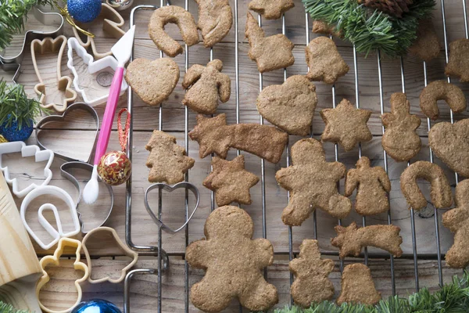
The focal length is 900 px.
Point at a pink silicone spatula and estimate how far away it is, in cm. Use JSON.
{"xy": [109, 111], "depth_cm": 92.1}
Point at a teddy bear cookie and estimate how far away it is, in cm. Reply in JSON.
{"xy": [312, 184], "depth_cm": 92.4}
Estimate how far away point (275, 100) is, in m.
0.947
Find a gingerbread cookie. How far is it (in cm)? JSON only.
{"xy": [238, 138], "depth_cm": 93.1}
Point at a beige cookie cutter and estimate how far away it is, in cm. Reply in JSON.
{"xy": [60, 79], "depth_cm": 95.5}
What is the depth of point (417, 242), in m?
0.963
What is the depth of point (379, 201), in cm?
93.2
